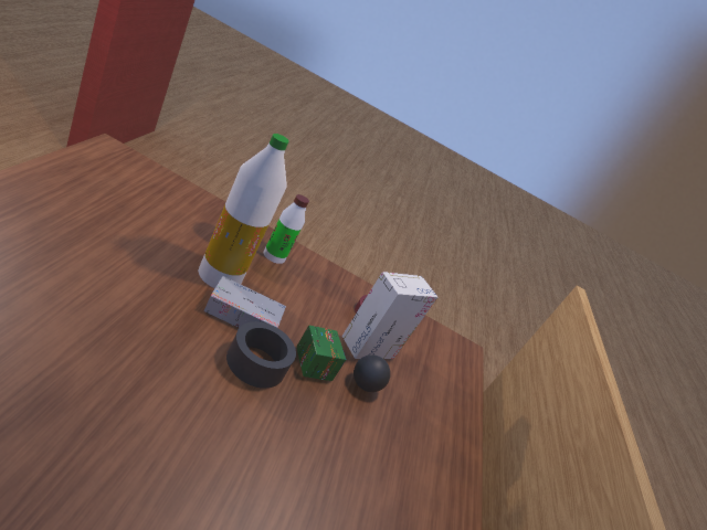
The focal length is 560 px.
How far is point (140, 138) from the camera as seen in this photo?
2700mm

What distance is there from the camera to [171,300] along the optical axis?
3.143 ft

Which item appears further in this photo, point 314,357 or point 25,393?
point 314,357

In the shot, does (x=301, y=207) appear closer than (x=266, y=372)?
No

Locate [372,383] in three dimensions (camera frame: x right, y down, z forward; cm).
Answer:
(3.4, 20.8, 97.8)

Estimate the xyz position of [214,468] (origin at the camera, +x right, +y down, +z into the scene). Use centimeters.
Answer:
(-18.7, 27.5, 73.9)

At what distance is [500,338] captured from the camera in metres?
2.795

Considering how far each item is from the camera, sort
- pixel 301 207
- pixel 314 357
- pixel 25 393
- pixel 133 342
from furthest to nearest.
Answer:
pixel 301 207, pixel 314 357, pixel 133 342, pixel 25 393

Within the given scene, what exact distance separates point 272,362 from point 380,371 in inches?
8.02

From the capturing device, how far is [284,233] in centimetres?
117.4

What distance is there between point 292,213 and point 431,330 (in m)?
0.424

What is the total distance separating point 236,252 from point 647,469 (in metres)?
2.256

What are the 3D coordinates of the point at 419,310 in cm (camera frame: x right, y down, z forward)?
(12.4, 8.7, 106.0)

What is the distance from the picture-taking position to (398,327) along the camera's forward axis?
1067mm

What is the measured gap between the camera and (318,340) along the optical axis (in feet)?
3.183

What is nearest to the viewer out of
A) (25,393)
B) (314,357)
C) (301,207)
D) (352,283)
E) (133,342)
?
(25,393)

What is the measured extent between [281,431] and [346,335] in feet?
0.977

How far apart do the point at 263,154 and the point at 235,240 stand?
0.164 meters

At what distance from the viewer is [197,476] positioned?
71.7cm

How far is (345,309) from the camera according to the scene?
1.195 metres

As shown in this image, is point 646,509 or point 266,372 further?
point 266,372

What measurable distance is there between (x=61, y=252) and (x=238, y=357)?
36.1 cm

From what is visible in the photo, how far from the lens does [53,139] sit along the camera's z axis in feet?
7.631
